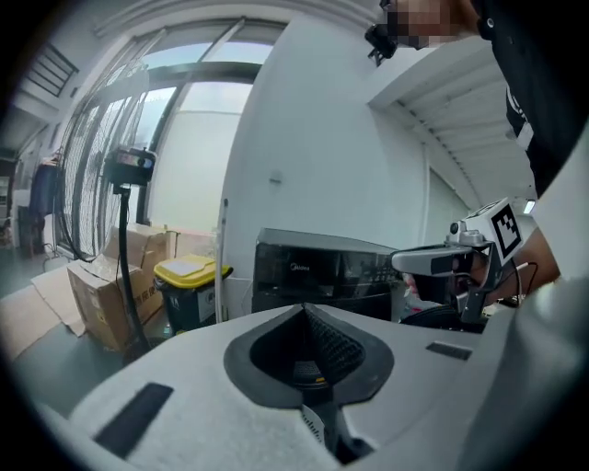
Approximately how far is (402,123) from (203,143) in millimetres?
2256

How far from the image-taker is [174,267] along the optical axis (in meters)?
0.639

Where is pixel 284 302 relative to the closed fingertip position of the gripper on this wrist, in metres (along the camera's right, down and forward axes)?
(-0.038, 0.105, 0.202)

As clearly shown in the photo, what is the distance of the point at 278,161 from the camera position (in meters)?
0.947

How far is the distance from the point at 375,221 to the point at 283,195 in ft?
2.867

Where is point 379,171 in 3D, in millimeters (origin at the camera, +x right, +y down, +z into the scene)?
(799, -627, 1167)

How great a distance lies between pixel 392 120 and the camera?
1.149 metres

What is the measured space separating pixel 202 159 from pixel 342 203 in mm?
1323

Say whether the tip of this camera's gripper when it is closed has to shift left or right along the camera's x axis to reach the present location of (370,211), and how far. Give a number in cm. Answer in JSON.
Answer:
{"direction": "right", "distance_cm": 66.4}

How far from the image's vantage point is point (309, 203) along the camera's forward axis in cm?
104.4

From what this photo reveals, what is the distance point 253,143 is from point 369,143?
105.9 centimetres

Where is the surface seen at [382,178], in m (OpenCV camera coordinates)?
(0.832, -0.560, 1.184)

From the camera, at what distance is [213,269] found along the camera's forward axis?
75.2 cm

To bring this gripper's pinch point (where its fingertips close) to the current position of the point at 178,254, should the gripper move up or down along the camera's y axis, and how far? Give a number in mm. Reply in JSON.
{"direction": "down", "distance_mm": 104}

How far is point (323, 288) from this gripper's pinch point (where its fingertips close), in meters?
0.242

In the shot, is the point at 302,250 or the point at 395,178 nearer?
the point at 302,250

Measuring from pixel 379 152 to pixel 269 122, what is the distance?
107.0 centimetres

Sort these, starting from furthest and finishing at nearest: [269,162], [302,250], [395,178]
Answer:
[395,178], [269,162], [302,250]

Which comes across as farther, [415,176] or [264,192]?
[415,176]

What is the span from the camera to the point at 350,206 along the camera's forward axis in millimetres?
1128

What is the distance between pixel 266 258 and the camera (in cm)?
29.5

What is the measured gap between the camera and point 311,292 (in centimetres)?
32.5

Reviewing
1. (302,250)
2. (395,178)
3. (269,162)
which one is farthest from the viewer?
(395,178)

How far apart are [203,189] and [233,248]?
638 mm

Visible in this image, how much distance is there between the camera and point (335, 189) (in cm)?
107.9

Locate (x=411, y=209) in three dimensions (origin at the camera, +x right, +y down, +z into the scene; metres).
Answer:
(1.326, -0.309, 1.332)

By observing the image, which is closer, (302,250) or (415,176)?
(302,250)
